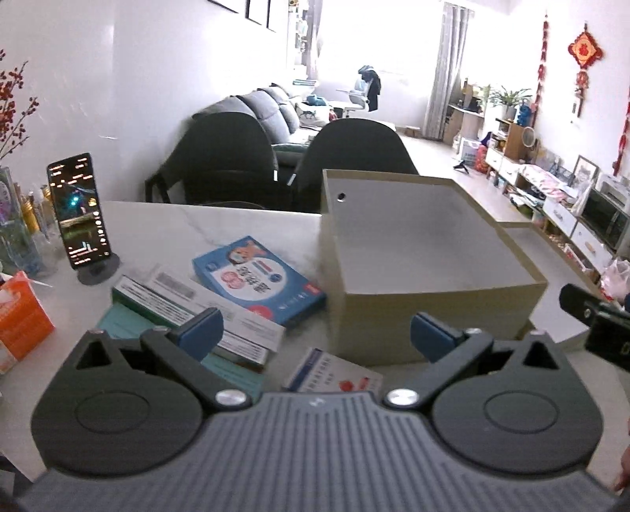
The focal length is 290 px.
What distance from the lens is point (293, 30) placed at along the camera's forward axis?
3.053 m

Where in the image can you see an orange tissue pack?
[22,319]

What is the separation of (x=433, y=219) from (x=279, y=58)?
3315 millimetres

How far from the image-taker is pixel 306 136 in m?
2.423

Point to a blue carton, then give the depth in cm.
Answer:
(258, 282), 37.6 cm

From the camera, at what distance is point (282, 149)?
126.0 cm

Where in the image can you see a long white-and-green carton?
(189, 305)

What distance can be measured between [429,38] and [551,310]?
4.804m

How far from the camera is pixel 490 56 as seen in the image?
2989 mm

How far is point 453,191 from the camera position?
470 mm

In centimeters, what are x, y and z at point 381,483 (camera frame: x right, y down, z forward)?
(1.1, 3.9, 3.5)

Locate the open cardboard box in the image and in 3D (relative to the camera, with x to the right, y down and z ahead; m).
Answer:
(433, 299), at (0.103, 0.049, 0.243)

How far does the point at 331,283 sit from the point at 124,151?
2.974 feet

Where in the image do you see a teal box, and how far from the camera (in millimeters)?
[130,321], 190 millimeters

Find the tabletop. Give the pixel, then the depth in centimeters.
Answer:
(165,229), 50.6 centimeters

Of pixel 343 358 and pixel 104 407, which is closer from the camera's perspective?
pixel 104 407

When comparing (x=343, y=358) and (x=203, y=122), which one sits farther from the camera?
(x=203, y=122)

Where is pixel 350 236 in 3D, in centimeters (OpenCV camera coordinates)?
(5.8, -1.5, 51.0)

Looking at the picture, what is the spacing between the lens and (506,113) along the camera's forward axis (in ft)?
8.507

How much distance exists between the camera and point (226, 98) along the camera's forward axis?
1.601 m

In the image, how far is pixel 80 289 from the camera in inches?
13.69

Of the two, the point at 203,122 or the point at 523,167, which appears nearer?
the point at 203,122

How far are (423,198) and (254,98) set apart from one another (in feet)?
5.844
